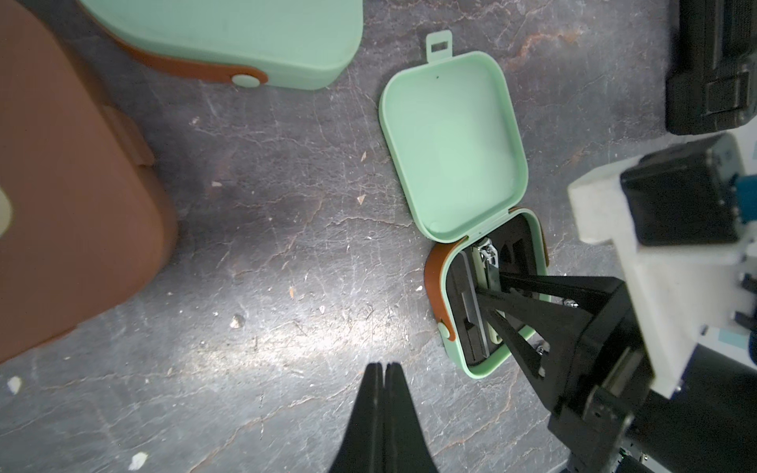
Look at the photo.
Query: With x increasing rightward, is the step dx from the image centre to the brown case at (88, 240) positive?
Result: No.
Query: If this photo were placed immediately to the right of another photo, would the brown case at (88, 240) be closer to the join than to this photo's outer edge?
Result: Yes.
